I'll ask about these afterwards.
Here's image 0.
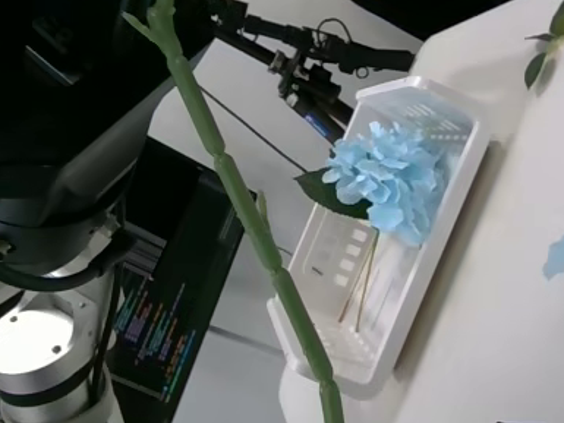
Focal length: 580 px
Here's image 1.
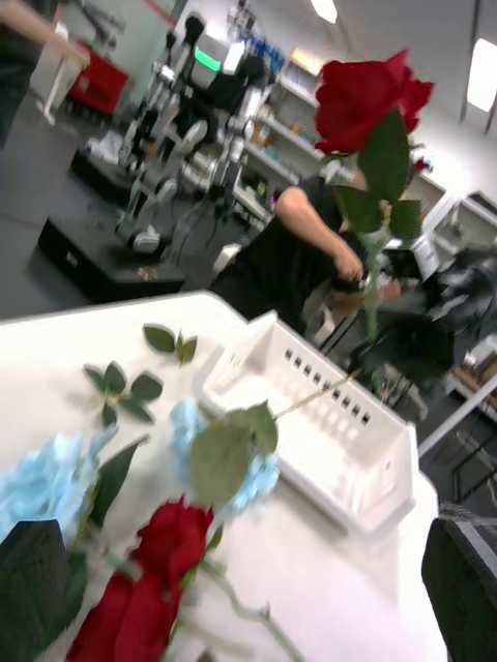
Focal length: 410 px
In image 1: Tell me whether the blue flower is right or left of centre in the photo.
left
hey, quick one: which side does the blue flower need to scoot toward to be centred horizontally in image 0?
left
